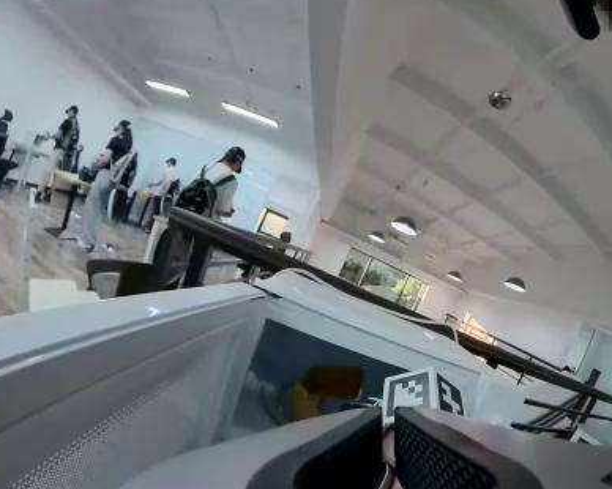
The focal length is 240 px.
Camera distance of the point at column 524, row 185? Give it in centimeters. Close to 296.9 cm.
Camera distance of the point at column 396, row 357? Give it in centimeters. Close to 27.3 cm.
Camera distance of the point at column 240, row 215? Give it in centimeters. Close to 529.9 cm.
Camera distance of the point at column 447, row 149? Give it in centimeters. Close to 362.5 cm.
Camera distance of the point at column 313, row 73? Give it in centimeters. Close to 157.6 cm.
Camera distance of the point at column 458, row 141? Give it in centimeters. Close to 326.8 cm.
